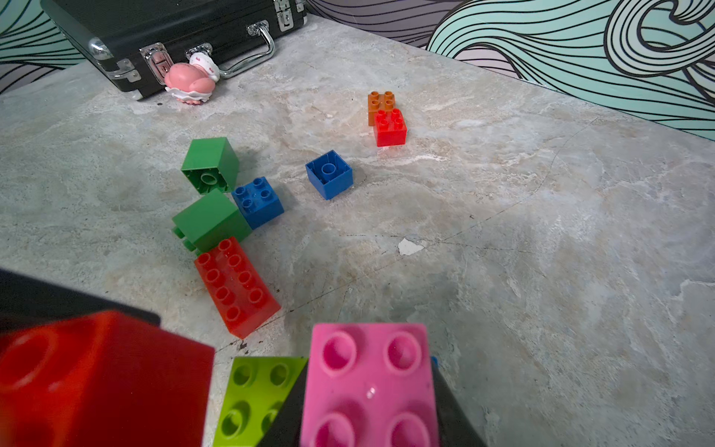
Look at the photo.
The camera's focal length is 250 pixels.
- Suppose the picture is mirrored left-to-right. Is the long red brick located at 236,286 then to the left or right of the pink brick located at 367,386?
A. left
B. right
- B
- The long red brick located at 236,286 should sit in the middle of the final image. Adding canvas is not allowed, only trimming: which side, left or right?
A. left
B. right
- B
